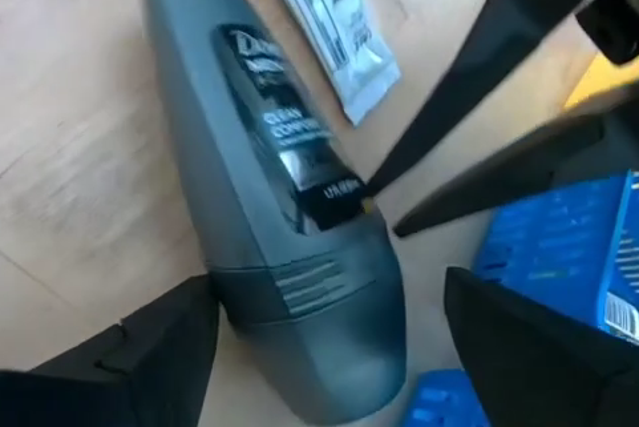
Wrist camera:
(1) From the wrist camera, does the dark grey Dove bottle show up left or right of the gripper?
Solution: left
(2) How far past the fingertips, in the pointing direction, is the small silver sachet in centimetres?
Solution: about 5.9 cm
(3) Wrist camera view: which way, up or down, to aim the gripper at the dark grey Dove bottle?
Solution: up
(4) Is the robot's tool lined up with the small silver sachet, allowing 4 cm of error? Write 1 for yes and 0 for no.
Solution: 0
